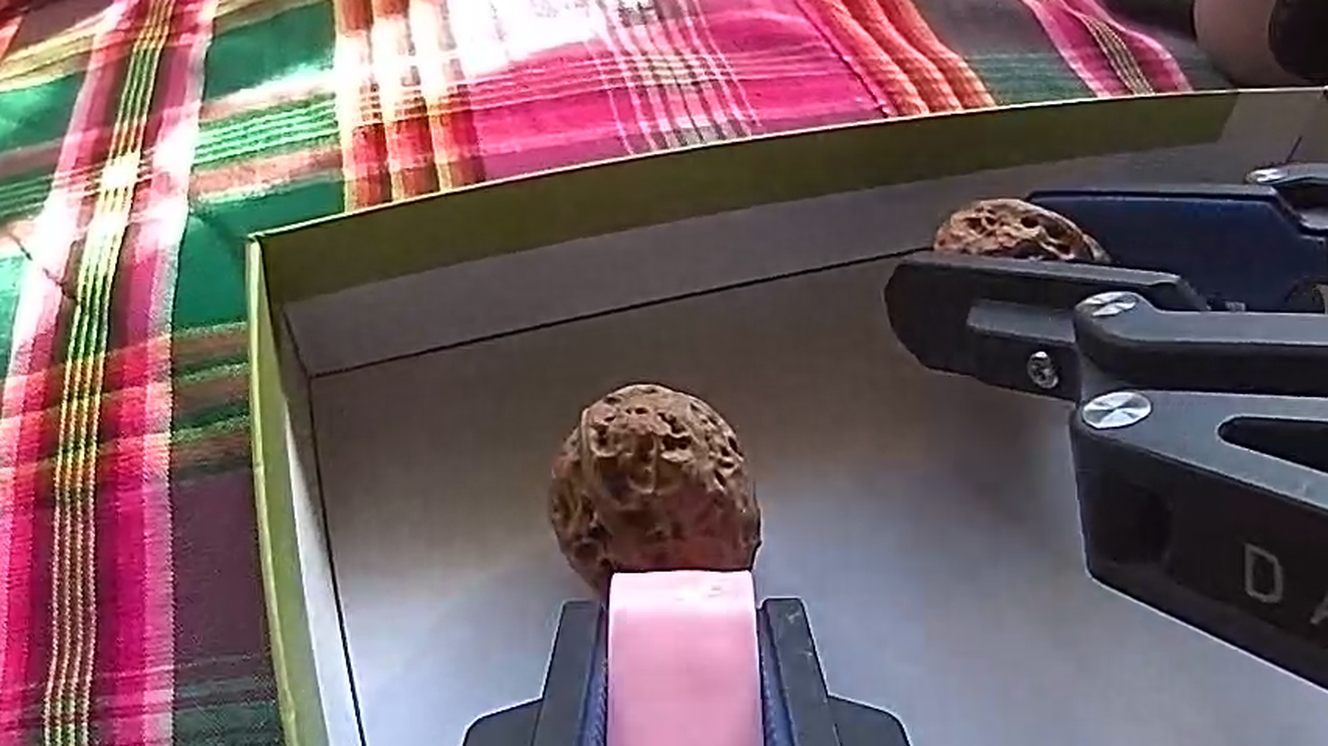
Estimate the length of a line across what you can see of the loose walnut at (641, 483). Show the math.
Real span ≈ 2.7 cm
Opposite edges: (549, 497), (747, 468)
Span in pixels = sqrt((747 - 549)^2 + (497 - 468)^2) = 200 px
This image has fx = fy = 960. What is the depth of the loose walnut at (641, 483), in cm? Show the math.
Depth = focal length * real span / span in pixels = 960 * 2.7 / 200 = 13.0 cm
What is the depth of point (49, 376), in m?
0.159
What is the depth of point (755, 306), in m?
0.176
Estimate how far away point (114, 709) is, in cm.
12.3
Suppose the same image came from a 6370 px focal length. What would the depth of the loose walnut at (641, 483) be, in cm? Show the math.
Depth = focal length * real span / span in pixels = 6370 * 2.7 / 200 = 86.0 cm
